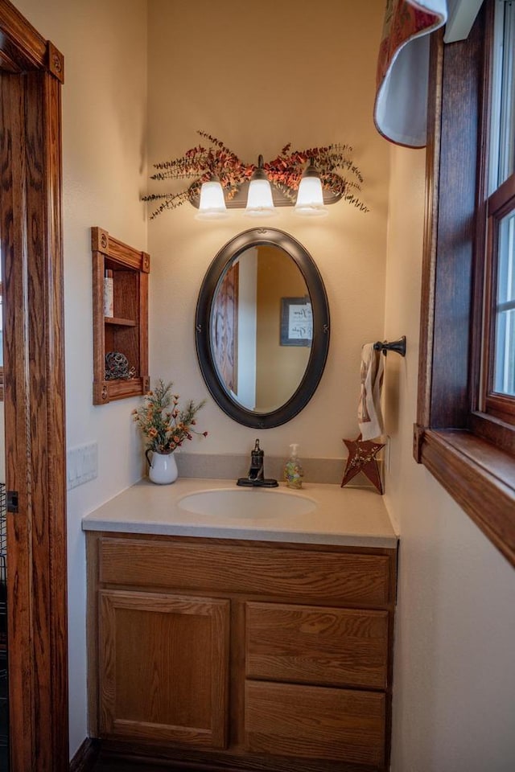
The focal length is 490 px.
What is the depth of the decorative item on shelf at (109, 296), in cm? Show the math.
Edge pixels: (108, 269), (108, 317)
True size: about 17.7 cm
Apparent size = 317 - 269 = 48 px
Depth = focal length * true size / apparent size = 490 * 17.7 / 48 = 180.7 cm
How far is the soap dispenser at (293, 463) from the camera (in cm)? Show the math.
Edge pixels: (293, 443), (293, 488)
True size: about 18.4 cm
Apparent size = 488 - 443 = 45 px
Depth = focal length * true size / apparent size = 490 * 18.4 / 45 = 200.4 cm
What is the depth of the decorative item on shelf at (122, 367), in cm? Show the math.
Edge pixels: (104, 369), (136, 369)
True size: about 12.1 cm
Apparent size = 136 - 104 = 32 px
Depth = focal length * true size / apparent size = 490 * 12.1 / 32 = 185.3 cm
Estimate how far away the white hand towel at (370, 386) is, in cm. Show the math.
Edge pixels: (371, 343), (370, 440)
True size: about 33.2 cm
Apparent size = sqrt((371 - 370)^2 + (440 - 343)^2) = 97 px
Depth = focal length * true size / apparent size = 490 * 33.2 / 97 = 167.7 cm
